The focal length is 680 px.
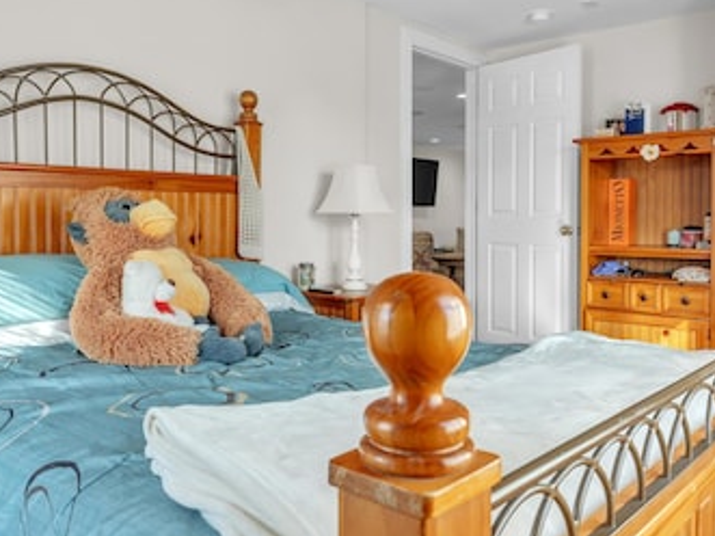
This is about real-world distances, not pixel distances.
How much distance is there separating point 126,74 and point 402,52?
1.85 m

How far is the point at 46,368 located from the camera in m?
1.72

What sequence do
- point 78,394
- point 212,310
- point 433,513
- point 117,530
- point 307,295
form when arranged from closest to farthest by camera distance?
point 433,513 < point 117,530 < point 78,394 < point 212,310 < point 307,295

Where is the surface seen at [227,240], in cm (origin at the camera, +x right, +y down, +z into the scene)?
(-58, -13, 310)

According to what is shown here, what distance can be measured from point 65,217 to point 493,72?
2.99 metres

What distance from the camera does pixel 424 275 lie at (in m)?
0.48

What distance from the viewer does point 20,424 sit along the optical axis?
1306 mm

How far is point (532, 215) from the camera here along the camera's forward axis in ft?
14.1

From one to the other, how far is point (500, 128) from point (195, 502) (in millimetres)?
3944

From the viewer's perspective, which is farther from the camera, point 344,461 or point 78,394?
point 78,394

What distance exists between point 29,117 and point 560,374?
2120mm

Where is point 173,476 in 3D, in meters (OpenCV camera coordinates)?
(-0.25, 0.28, 0.95)

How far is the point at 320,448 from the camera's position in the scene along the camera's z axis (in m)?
0.91

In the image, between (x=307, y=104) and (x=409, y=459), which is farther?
(x=307, y=104)

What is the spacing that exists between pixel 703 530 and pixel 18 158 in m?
2.44

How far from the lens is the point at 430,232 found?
10.1m

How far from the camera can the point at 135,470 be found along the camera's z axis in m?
1.07

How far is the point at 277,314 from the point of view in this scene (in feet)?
8.79

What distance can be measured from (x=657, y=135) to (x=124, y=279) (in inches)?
117

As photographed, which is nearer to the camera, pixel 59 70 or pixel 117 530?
pixel 117 530

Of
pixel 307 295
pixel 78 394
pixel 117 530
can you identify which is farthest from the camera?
pixel 307 295

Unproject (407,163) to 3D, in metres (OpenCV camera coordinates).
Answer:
(0.31, -0.65, 4.14)

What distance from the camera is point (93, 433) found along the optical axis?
4.08 feet
